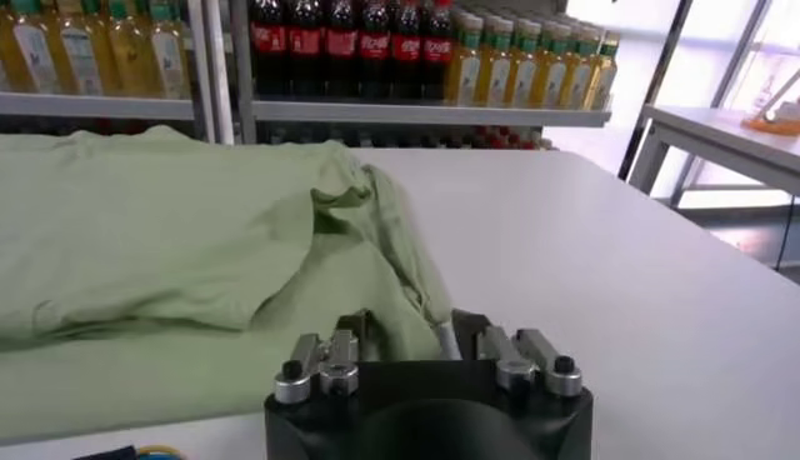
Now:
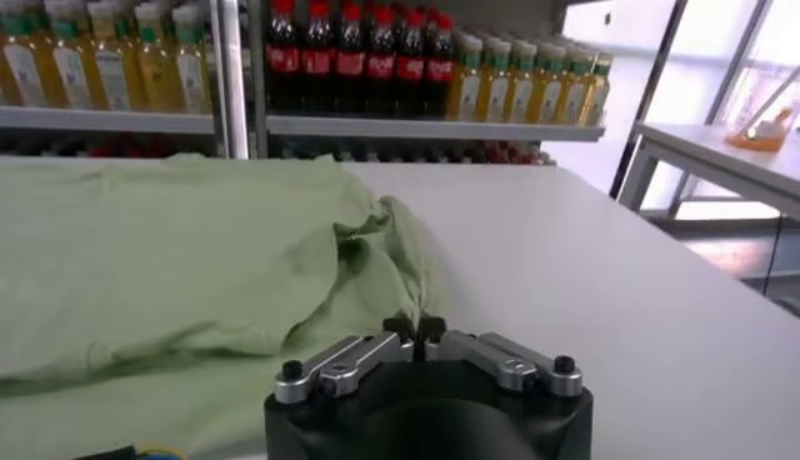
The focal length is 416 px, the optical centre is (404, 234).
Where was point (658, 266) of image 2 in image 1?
[694, 264]
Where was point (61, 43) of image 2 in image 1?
[23, 19]
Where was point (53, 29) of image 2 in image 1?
[12, 4]
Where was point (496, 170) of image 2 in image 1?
[497, 154]
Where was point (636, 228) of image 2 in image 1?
[663, 218]
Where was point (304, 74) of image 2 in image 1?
[291, 54]
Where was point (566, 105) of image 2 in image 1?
[571, 88]
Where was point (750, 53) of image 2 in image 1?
[757, 35]
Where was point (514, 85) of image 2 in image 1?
[516, 67]
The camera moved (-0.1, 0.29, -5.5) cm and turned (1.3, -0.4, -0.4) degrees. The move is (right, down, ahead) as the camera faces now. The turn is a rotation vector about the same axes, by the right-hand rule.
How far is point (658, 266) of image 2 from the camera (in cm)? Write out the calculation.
Same point in image 1: (694, 264)
Lens distortion: small
Without the rotation = (694, 264) rotated by (-1.3, 0.4, 0.4) degrees = (699, 276)
Disparity in x = 699 - 658 = 41 px
Pixels from centre = 699 - 404 = 295 px
Depth = (focal length · move right - pixels from centre · move ahead) / disparity = (416 · (-0.1) - 295 · (-5.5)) / 41 = (-41.6 - (-1622.5)) / 41 = 1580.9 / 41 = 38.6 cm
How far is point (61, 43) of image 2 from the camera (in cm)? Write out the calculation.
Same point in image 1: (23, 19)
Lens distortion: small
Without the rotation = (23, 19) rotated by (-1.3, 0.4, 0.4) degrees = (34, 30)
Disparity in x = 34 - 61 = -27 px
Pixels from centre = 34 - 404 = -370 px
Depth = (focal length · move right - pixels from centre · move ahead) / disparity = (416 · (-0.1) - (-370) · (-5.5)) / (-27) = (-41.6 - 2035) / (-27) = -2076.6 / (-27) = 76.9 cm
